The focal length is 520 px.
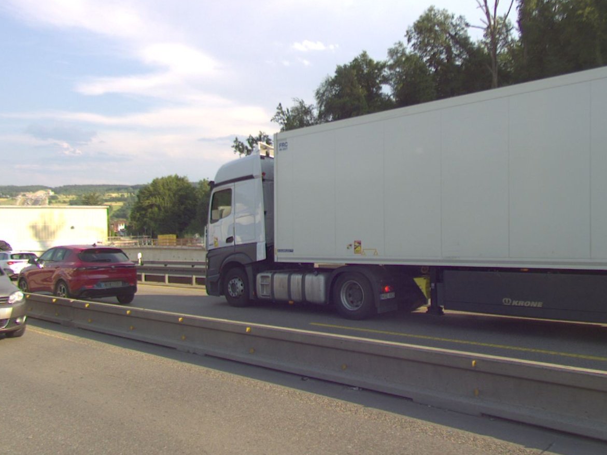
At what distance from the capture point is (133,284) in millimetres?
13048

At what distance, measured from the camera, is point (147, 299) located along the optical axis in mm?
15544

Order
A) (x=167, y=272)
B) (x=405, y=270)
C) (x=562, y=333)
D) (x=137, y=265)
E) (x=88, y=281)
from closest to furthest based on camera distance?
(x=562, y=333) → (x=405, y=270) → (x=88, y=281) → (x=137, y=265) → (x=167, y=272)

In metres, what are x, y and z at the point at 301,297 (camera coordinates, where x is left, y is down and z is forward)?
(0.03, 1.48, 11.29)

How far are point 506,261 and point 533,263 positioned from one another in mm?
429

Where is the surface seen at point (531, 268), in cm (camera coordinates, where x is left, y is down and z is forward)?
(-361, 63, 805)

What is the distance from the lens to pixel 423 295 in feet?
33.7

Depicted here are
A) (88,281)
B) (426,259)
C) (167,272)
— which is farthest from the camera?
(167,272)

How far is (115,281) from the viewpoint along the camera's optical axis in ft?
41.3

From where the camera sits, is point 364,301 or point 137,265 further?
point 137,265

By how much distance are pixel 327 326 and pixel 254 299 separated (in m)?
3.15

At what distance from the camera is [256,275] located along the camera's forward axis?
40.5ft

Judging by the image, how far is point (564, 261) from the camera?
302 inches

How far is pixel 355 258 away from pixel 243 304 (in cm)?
377

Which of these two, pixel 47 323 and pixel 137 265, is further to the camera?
pixel 137 265

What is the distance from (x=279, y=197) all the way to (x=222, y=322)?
9.95ft

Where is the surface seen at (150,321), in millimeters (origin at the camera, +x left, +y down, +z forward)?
(2408, 1434, 8167)

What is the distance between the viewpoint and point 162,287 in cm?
2005

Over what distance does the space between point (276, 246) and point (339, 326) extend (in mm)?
2819

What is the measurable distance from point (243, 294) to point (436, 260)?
17.7ft

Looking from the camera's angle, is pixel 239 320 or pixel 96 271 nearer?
pixel 239 320

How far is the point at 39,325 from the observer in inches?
407

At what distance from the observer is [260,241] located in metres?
12.2
